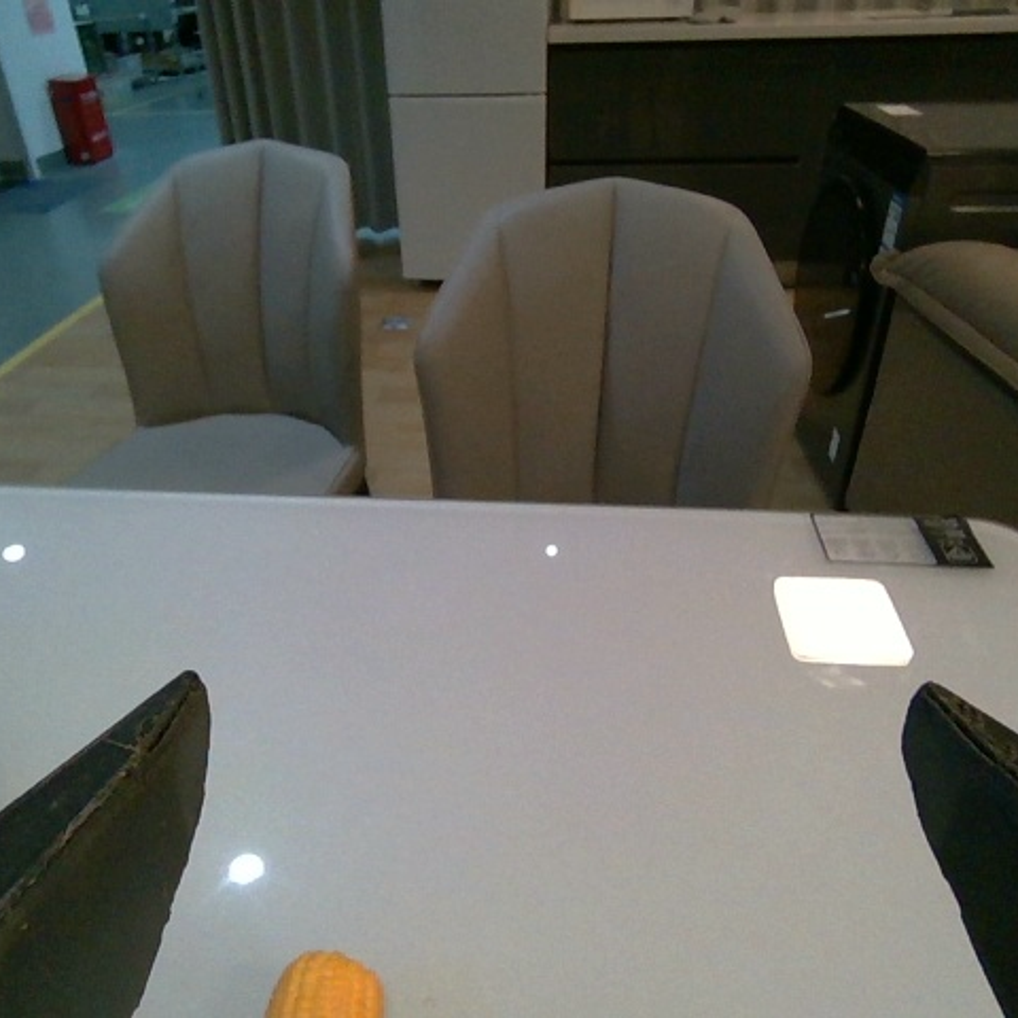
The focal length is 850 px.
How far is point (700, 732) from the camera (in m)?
0.568
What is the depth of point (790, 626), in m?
0.658
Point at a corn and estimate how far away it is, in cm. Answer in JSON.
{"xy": [323, 985], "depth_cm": 35.8}
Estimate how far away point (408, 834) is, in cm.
49.9
